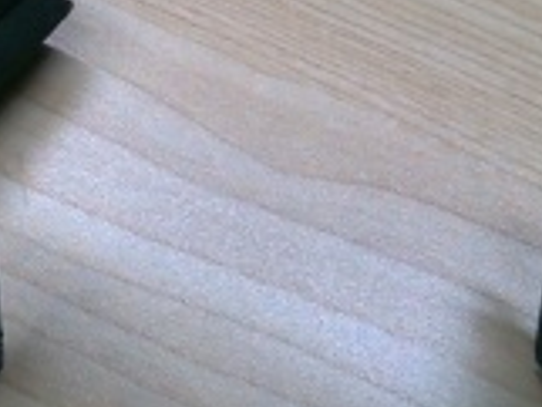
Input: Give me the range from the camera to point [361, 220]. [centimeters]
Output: 11.6 cm
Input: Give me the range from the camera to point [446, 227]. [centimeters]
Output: 11.6 cm
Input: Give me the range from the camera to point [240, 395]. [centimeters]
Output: 10.1 cm
